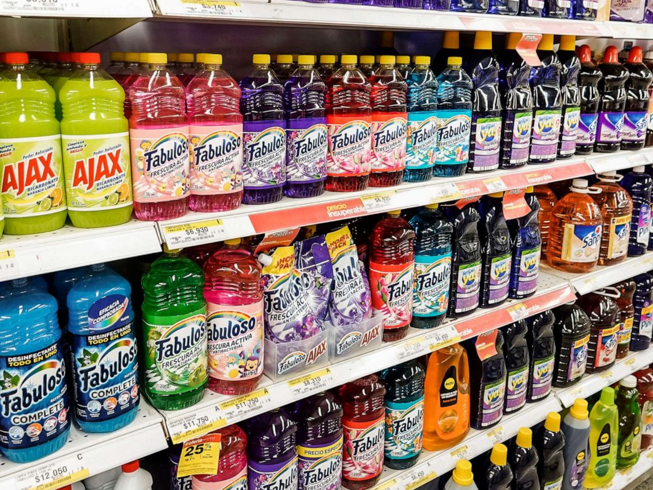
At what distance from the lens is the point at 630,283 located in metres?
2.51

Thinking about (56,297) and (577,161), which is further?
(577,161)

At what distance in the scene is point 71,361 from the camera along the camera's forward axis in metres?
1.26

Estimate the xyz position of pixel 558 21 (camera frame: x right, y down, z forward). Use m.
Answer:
(0.69, -0.67, 1.85)

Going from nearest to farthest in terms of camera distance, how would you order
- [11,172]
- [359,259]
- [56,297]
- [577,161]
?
[11,172] → [56,297] → [359,259] → [577,161]

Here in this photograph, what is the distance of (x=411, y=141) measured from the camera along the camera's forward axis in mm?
1706

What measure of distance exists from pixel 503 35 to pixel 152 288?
1.41m

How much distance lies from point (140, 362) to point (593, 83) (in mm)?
1748

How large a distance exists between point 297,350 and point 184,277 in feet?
1.18

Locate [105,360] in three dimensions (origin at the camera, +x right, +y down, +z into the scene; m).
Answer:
(-0.45, 0.24, 1.24)

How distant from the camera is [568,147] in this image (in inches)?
83.6

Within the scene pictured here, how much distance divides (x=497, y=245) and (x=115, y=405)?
1243 mm

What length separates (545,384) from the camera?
7.25ft

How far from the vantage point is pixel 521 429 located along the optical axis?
2027 mm

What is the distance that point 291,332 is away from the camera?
60.9 inches

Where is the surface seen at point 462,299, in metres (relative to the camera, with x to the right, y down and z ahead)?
(0.42, 0.17, 1.92)

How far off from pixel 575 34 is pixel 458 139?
524 millimetres

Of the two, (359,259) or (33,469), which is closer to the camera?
(33,469)

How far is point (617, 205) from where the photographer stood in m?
2.33

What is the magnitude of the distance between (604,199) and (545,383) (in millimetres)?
719

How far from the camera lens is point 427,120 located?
5.59 feet

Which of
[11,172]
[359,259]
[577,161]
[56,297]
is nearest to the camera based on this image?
[11,172]
